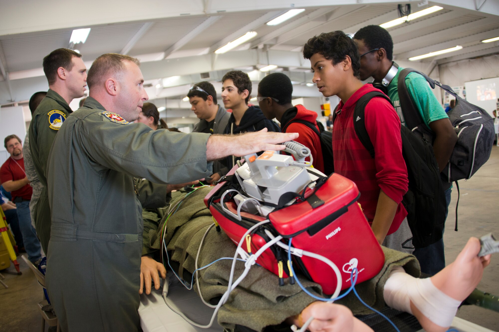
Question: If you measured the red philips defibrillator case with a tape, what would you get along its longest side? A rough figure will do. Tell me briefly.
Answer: Maybe 0.4 m.

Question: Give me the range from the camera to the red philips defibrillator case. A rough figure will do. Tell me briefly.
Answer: Depth: 0.8 m.

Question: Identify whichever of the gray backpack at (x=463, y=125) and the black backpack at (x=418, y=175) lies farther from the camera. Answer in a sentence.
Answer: I'd go with the gray backpack.

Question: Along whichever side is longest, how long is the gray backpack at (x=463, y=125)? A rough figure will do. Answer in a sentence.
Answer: I make the gray backpack at (x=463, y=125) about 0.4 m.

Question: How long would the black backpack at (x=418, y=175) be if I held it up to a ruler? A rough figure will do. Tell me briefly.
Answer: Best guess, 0.5 m.

